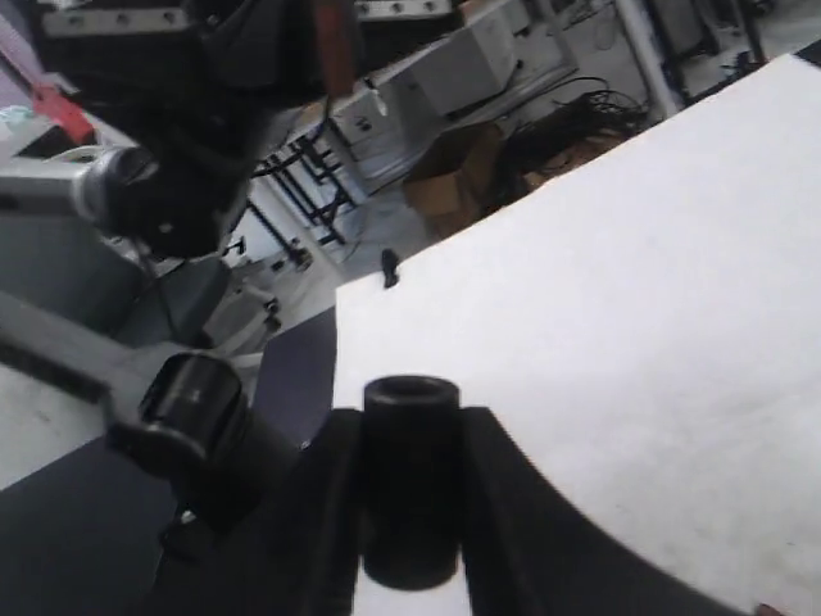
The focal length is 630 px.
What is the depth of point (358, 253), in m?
2.732
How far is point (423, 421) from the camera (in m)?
0.102
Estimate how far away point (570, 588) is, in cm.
6.4
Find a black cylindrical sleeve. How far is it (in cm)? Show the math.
Position in the image: (411, 496)
Edges: (412, 375), (412, 590)
Size in the image = 590 - 375 = 215 px
Physical size: about 3.5 cm
Depth = focal length * physical size / size in the image = 630 * 3.5 / 215 = 10.3 cm
